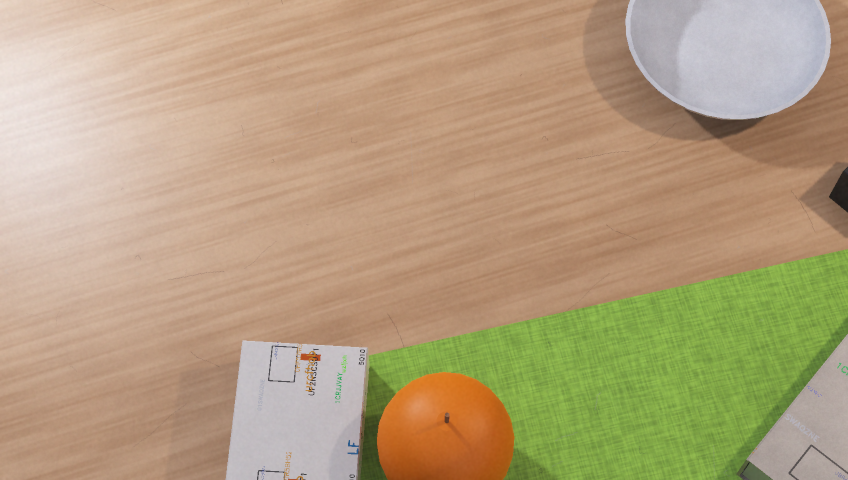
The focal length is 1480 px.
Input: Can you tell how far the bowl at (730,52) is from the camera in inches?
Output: 37.8 in
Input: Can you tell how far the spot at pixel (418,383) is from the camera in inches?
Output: 31.6 in
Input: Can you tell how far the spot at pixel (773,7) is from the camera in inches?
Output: 38.1 in
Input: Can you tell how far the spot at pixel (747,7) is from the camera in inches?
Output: 38.3 in
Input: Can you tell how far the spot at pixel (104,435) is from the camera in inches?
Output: 33.5 in
